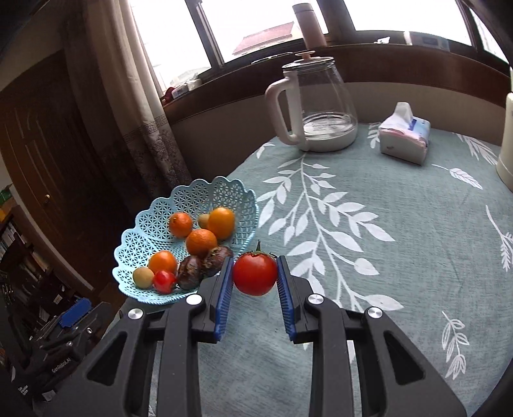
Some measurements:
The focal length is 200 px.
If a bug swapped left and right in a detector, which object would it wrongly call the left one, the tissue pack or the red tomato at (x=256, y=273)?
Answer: the tissue pack
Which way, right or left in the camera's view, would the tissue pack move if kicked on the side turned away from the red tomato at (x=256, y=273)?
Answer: left
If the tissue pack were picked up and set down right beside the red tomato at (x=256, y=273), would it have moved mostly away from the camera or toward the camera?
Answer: toward the camera
